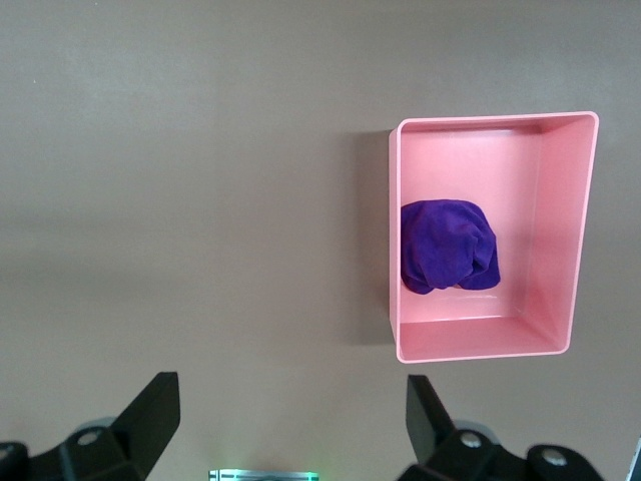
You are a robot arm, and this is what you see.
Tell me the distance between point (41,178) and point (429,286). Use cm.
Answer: 57.9 cm.
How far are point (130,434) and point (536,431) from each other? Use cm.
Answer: 77.3 cm.
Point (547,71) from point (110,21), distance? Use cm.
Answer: 59.2 cm.
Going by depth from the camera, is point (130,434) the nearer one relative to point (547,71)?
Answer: Yes.
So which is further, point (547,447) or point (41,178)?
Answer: Point (41,178).
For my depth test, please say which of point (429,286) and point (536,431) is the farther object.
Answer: Point (536,431).
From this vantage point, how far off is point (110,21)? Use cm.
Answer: 50.3 cm.
